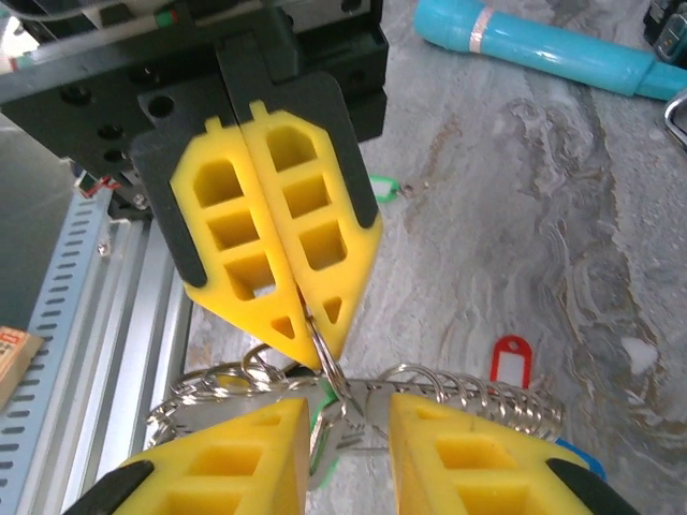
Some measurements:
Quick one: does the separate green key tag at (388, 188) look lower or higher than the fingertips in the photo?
The separate green key tag at (388, 188) is higher in the photo.

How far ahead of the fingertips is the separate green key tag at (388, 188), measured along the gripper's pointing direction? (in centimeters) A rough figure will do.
Roughly 26 centimeters ahead of the tips.

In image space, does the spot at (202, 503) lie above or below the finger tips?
The spot at (202, 503) appears below the finger tips in the photo.

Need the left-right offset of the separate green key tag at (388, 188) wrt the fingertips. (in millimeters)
About 34 millimeters right.

